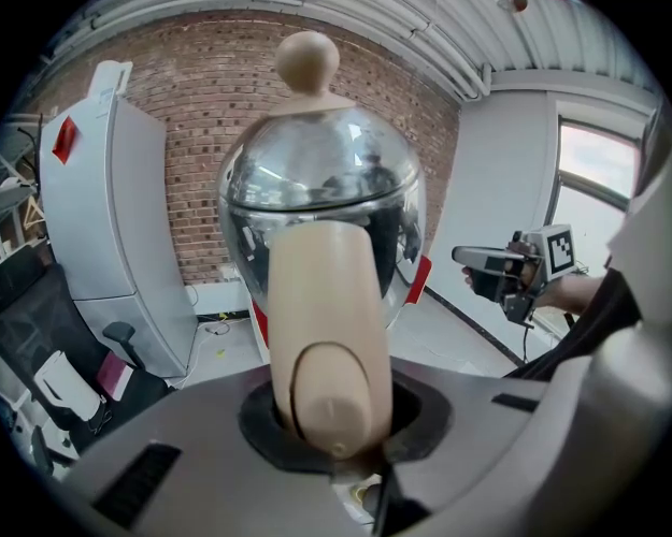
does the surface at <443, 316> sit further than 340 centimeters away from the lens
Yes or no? No.
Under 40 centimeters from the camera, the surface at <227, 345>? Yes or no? No.
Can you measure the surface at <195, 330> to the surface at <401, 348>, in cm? 172.8
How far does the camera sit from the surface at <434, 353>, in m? 1.201
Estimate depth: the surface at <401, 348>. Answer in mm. 1241
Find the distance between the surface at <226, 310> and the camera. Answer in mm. 1202
